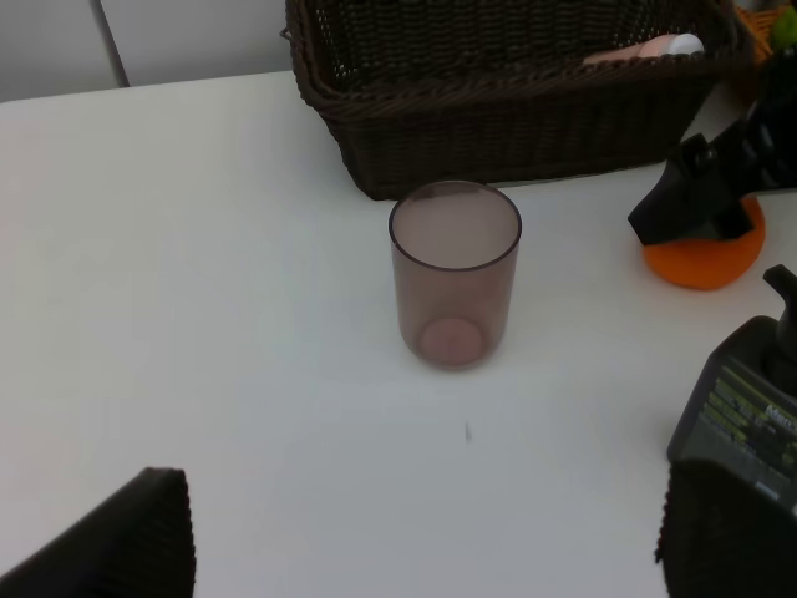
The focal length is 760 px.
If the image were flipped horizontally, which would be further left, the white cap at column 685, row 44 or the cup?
The white cap
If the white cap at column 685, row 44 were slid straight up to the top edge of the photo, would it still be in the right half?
Yes
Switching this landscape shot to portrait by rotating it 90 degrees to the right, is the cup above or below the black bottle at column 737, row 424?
Above
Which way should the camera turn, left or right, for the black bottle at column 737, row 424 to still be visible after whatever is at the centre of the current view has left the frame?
Right
